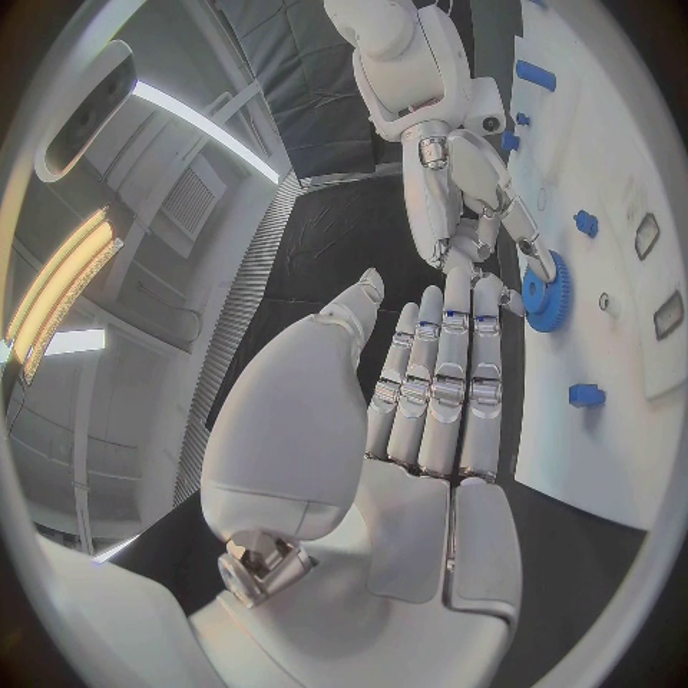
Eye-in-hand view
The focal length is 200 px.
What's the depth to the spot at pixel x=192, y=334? About 4.5 ft
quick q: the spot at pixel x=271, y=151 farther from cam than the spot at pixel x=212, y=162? Yes
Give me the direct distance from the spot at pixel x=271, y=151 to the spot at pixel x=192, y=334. About 6.2 ft
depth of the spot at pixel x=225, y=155 About 4.6 ft
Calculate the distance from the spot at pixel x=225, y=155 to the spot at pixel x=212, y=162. About 0.5 ft
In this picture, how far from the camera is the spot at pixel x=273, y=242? About 4.1 ft
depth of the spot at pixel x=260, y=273 About 4.0 ft
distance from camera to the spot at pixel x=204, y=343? About 4.2 ft
